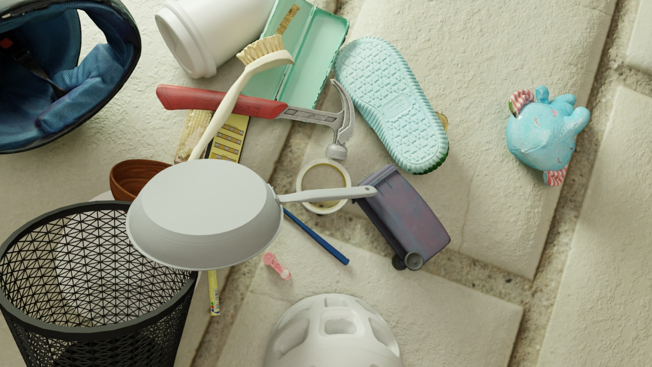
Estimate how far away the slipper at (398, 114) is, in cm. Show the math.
Edge pixels: (350, 42), (438, 166)
True size across the view ≈ 25.4 cm
Apparent size = √((438 − 350)² + (166 − 42)²) = 152 px
Focal length ≈ 470 px
Distance from the camera = focal length × true size / apparent size = 470 × 25.4 / 152 = 78.5 cm
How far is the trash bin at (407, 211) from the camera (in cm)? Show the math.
Edge pixels: (370, 174), (428, 260)
True size across the view ≈ 16.9 cm
Apparent size = √((428 − 370)² + (260 − 174)²) = 104 px
Distance from the camera = focal length × true size / apparent size = 470 × 16.9 / 104 = 76.4 cm
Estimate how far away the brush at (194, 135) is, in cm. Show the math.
Edge pixels: (201, 110), (184, 161)
True size across the view ≈ 8.9 cm
Apparent size = √((201 − 184)² + (161 − 110)²) = 54 px
Distance from the camera = focal length × true size / apparent size = 470 × 8.9 / 54 = 77.5 cm
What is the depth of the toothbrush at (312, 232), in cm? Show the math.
Edge pixels: (282, 208), (348, 263)
True size across the view ≈ 14.3 cm
Apparent size = √((348 − 282)² + (263 − 208)²) = 86 px
Distance from the camera = focal length × true size / apparent size = 470 × 14.3 / 86 = 78.2 cm
